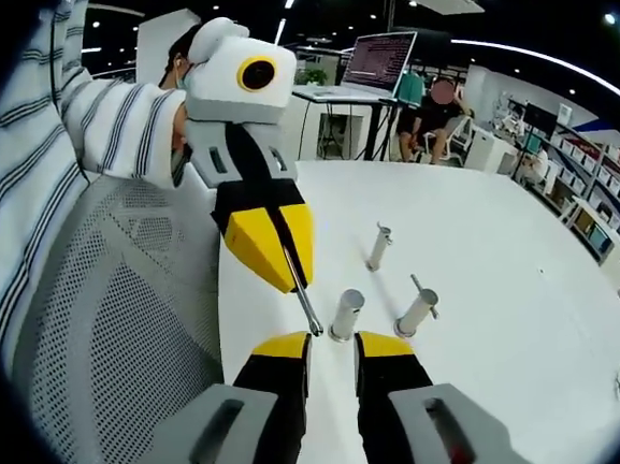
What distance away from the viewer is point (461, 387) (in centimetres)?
15.8

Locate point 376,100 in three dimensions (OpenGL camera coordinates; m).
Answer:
(0.180, 0.365, -0.537)

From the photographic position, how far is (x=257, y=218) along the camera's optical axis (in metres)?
0.116

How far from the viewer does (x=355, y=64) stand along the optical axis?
68.0 cm

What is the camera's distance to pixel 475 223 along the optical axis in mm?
402

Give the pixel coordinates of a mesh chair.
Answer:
(145, 335)

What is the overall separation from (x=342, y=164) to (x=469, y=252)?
0.363 meters

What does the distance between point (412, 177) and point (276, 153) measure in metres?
0.486

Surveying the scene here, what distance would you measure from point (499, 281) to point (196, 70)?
46.3 cm

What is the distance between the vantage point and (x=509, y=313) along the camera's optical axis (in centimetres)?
22.5

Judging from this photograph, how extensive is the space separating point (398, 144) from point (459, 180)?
1.752m

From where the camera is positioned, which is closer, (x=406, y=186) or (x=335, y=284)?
(x=335, y=284)

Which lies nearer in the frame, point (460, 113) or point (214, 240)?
point (214, 240)

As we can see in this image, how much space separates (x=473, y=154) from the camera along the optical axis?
252.6 centimetres

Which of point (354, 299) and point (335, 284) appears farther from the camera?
point (335, 284)

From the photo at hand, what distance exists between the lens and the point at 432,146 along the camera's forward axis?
1.925m

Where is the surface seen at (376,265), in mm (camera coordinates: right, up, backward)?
(86, -44, -283)

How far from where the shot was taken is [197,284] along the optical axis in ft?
0.806

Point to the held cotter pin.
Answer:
(304,296)
